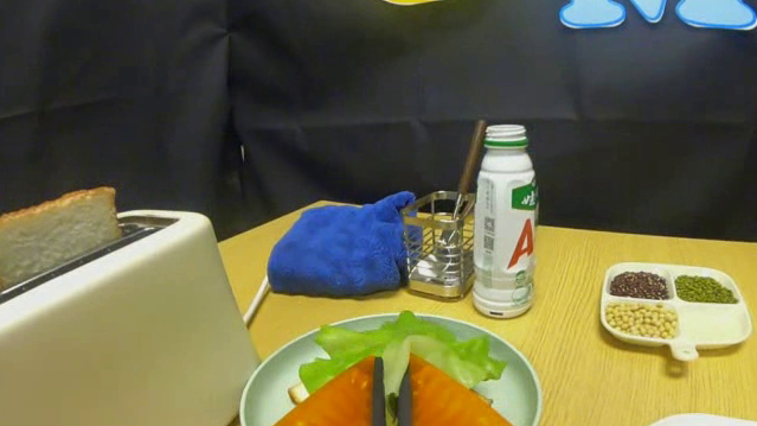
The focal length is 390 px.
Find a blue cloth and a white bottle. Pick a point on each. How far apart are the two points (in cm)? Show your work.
Blue cloth: pixel (339, 256), depth ≈ 42.7 cm
White bottle: pixel (507, 179), depth ≈ 32.7 cm
Difference across the image ≈ 18.4 cm
Depth difference = 42.7 - 32.7 = 10.0 cm
Distance = √(difference across the image² + depth difference²) = √(18.4² + 10.0²) = 20.9 cm
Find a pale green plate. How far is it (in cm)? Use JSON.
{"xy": [512, 393], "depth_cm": 22.8}
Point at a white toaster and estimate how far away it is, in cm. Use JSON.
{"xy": [96, 360], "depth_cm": 13.6}
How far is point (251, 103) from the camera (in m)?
0.958
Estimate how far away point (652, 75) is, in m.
0.491
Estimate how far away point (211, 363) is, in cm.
21.2
